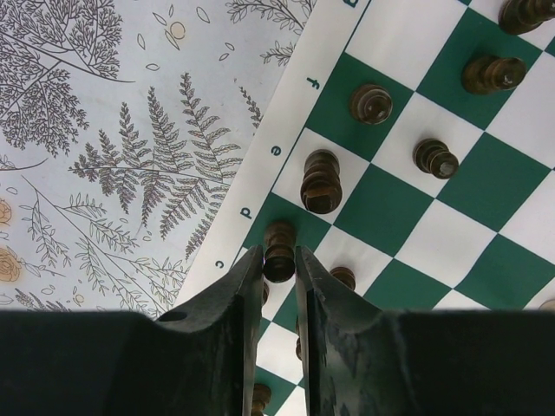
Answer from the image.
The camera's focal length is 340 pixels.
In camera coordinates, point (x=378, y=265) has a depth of 7.2 in.
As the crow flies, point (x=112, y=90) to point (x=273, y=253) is 4.6 in.
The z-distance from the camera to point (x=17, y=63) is 6.9 in.
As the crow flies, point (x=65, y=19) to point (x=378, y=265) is 7.9 in.
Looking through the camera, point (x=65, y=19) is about 6.4 in away.
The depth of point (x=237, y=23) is 6.0 in.
